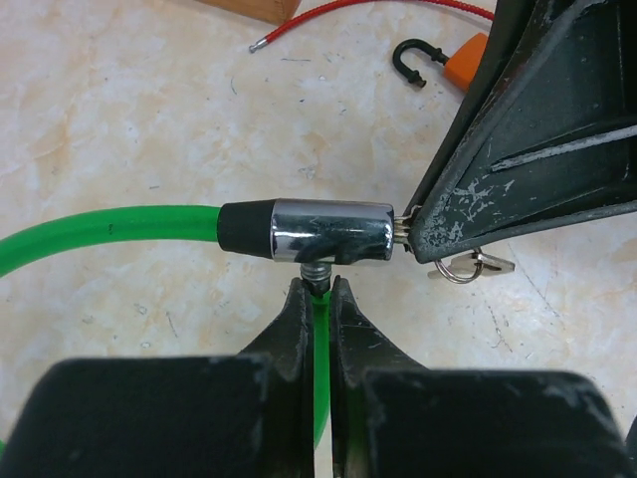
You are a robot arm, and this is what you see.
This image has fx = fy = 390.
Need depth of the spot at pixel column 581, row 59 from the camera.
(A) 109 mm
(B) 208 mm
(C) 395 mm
A
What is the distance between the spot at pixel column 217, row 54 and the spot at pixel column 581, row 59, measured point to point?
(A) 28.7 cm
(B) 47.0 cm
A
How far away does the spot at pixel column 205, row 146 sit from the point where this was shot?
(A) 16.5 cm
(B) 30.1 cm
B
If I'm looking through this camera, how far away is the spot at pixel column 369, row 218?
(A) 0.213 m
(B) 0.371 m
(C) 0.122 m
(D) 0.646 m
C
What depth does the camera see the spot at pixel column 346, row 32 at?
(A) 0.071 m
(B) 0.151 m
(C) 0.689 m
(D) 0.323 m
D
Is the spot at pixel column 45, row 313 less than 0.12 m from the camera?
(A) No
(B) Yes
A
